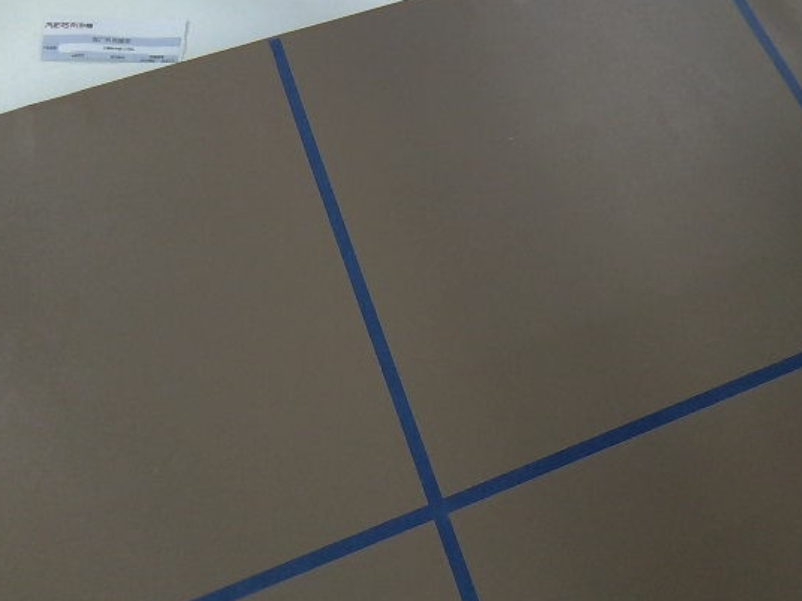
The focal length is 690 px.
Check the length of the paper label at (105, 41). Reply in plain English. Somewhere around 14.0 cm.
